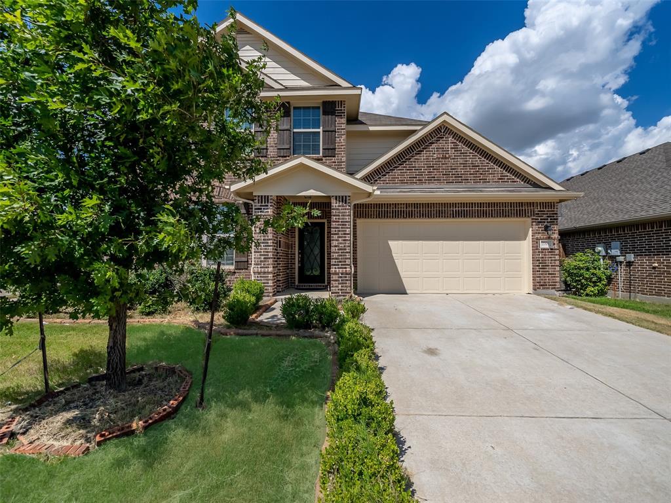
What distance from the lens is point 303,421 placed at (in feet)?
9.89

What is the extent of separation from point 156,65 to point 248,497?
344 cm

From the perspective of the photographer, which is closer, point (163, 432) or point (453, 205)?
point (163, 432)

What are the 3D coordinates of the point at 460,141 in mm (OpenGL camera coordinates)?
(4422, 3888, -10508)

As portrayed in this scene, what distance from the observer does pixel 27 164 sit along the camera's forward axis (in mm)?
2412

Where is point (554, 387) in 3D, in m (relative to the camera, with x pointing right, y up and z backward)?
(2.77, -1.72, -3.75)

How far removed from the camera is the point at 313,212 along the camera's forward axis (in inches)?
175

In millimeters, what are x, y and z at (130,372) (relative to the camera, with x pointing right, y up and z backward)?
(-2768, -1629, -3996)

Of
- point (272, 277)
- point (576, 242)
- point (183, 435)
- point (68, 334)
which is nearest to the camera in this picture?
point (183, 435)

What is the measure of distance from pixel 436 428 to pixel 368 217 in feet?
25.4

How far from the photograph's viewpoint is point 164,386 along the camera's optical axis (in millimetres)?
3668

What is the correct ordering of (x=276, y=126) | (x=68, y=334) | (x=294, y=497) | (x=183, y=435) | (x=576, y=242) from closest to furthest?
(x=294, y=497), (x=183, y=435), (x=276, y=126), (x=68, y=334), (x=576, y=242)

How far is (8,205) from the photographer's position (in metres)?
2.00

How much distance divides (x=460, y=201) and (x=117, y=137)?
9.46 meters

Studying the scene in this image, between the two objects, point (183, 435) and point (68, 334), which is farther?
point (68, 334)

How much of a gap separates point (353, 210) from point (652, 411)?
8136 mm

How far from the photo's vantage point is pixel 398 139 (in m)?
12.3

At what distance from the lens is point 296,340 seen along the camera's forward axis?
16.8 ft

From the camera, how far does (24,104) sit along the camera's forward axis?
247 cm

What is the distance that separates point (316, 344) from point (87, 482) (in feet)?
10.2

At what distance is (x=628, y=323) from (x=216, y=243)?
28.4ft

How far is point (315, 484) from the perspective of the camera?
227 centimetres

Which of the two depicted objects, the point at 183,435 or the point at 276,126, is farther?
the point at 276,126
